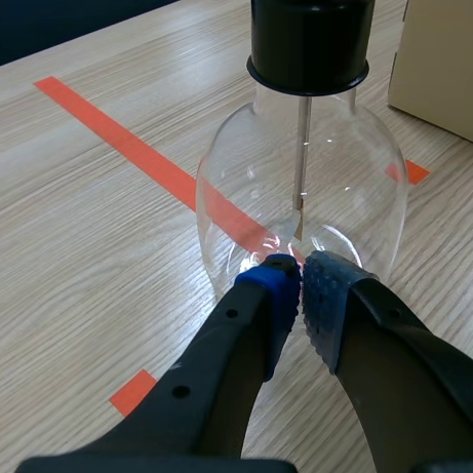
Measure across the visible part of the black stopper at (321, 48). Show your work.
Physical size ≈ 3.5 cm
Edges: (251, 48), (366, 48)
Apparent size = 366 − 251 = 115 px
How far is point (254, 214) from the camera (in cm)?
14.6
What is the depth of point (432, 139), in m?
0.295
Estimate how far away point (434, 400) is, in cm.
7.0
